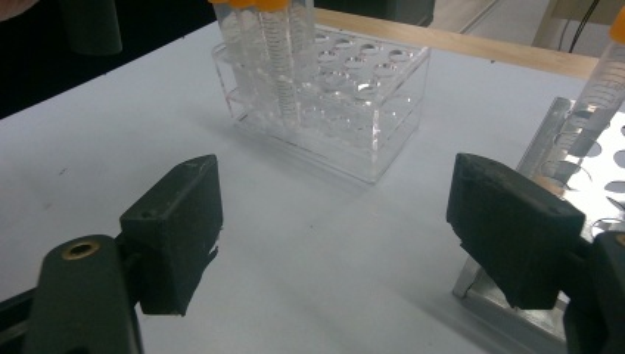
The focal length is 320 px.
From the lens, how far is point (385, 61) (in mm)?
228

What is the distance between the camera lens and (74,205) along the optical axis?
0.253 meters

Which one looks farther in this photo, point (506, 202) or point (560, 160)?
point (560, 160)

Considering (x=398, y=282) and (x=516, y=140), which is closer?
(x=398, y=282)

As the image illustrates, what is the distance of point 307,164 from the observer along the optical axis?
263 millimetres

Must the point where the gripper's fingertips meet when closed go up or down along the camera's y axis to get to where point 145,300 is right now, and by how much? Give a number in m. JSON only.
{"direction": "down", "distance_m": 0.021}

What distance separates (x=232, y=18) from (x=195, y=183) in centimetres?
19.5

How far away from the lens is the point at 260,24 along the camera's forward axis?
0.725 ft

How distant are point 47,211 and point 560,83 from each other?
470 millimetres

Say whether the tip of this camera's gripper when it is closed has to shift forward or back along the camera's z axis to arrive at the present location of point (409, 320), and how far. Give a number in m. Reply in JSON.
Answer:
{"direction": "forward", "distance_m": 0.059}

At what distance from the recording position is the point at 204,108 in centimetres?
33.7

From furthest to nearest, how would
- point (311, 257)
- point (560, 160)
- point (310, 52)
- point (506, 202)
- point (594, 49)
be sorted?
1. point (594, 49)
2. point (310, 52)
3. point (311, 257)
4. point (560, 160)
5. point (506, 202)

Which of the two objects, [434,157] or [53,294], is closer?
[53,294]

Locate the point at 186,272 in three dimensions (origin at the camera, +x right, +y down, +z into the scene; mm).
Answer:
(-30, 22, 75)

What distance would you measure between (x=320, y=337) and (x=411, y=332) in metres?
0.048

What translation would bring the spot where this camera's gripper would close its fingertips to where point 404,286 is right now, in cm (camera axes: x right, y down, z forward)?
(4.5, 5.7, 7.2)

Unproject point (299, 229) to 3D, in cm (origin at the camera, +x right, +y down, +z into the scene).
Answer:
(-0.8, 3.6, 22.0)

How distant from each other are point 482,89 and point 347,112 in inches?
6.98

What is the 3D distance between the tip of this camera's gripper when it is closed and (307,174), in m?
0.144

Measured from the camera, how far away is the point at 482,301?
16.7 cm

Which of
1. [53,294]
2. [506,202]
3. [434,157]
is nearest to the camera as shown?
[53,294]

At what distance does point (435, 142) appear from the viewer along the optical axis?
0.268m

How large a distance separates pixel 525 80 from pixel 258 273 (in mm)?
315

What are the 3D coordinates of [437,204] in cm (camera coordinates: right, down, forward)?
(8.7, 1.9, 22.4)

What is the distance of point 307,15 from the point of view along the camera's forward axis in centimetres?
20.4

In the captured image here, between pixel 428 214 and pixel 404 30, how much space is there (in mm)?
355

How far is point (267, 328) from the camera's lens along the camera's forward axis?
0.175 metres
